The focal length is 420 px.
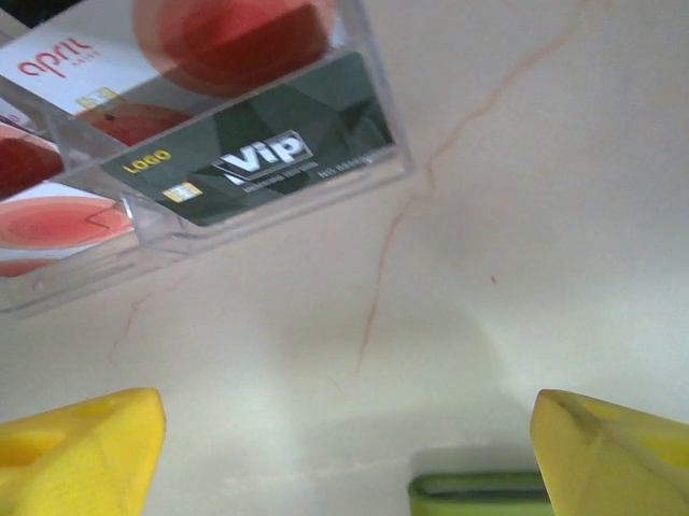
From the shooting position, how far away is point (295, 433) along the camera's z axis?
0.178 m

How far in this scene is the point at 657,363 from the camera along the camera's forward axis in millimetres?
148

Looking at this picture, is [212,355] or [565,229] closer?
[565,229]

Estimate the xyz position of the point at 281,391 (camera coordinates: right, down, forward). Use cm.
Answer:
(-2.6, 5.6, 17.7)

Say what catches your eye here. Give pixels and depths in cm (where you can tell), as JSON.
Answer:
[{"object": "clear tray", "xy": [268, 210]}, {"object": "black VIP card", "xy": [275, 146], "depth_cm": 13.8}]

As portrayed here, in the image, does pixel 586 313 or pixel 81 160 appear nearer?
pixel 81 160

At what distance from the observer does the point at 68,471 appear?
0.212 feet

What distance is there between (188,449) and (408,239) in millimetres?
136

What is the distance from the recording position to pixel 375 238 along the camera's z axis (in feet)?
0.539

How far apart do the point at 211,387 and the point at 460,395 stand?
0.344 feet

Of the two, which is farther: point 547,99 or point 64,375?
point 64,375

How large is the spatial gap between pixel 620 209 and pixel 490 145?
5.0 cm

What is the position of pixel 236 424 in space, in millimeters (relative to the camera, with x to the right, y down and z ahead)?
(-46, 72, 183)

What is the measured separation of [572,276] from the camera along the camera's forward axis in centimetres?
15.1

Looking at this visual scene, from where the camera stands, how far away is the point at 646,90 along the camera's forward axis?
0.466ft

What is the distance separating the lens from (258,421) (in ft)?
0.593

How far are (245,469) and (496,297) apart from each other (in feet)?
0.424

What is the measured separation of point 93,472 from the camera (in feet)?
0.231
